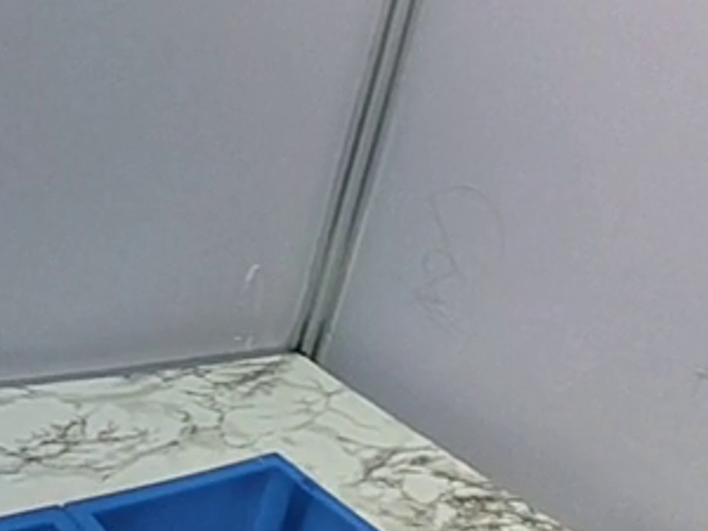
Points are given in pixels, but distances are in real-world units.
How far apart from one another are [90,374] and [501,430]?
0.422m

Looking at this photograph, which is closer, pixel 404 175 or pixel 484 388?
pixel 484 388

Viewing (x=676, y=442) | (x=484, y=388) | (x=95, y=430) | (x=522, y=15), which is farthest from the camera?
(x=484, y=388)

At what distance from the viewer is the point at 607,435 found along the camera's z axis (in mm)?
738

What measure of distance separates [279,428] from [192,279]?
0.607ft

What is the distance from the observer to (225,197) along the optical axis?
802mm

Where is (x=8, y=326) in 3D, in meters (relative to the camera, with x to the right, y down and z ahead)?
(-0.312, 0.059, 0.676)

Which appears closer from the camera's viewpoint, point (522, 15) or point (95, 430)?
point (95, 430)

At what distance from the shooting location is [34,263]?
2.201ft

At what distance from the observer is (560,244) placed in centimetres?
76.7

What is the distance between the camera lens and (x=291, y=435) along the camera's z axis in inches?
29.15

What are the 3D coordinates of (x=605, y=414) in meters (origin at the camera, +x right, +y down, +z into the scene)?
(0.243, 0.144, 0.739)

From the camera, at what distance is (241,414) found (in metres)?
0.753

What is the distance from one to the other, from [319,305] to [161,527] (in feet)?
1.822

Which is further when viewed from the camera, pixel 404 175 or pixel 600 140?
pixel 404 175

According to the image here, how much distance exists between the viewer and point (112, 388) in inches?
28.43

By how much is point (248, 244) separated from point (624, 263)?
15.34 inches

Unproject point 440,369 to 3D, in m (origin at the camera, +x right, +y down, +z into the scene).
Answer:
(0.095, 0.114, 0.868)

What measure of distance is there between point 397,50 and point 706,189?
0.383 m

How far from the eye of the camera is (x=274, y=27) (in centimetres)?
76.3

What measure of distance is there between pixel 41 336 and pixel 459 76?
50.5 centimetres

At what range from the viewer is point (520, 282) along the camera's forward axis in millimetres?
799

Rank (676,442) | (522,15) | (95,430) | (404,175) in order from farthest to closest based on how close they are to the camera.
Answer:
(404,175)
(522,15)
(676,442)
(95,430)
